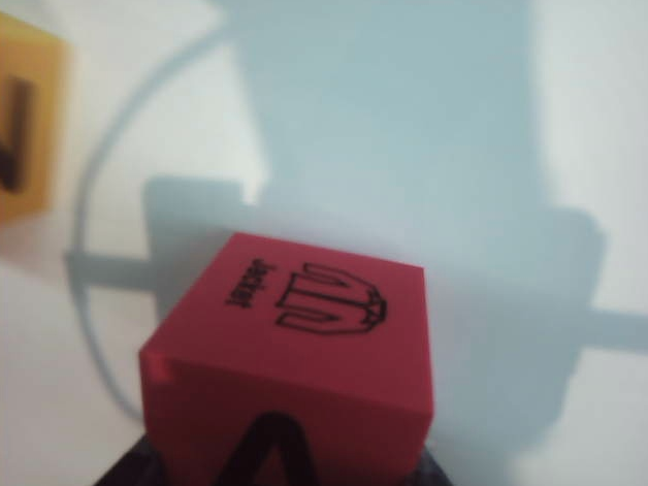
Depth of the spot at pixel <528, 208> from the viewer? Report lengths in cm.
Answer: 11.5 centimeters.
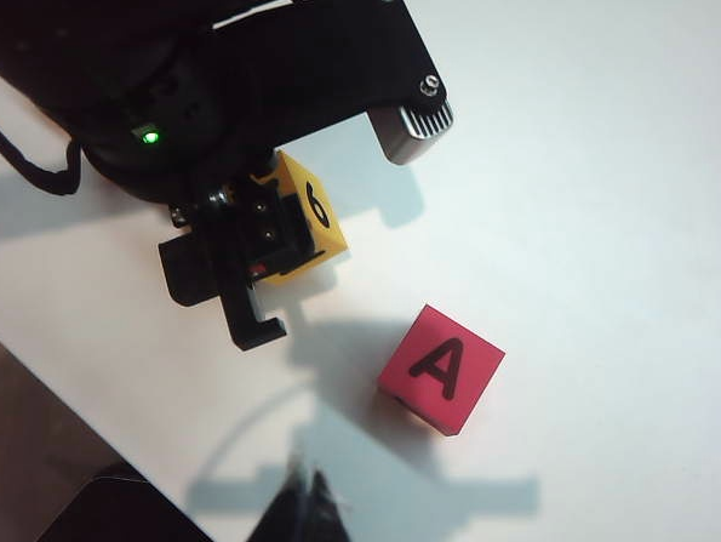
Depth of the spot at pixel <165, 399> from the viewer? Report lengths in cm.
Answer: 34.5 centimeters.
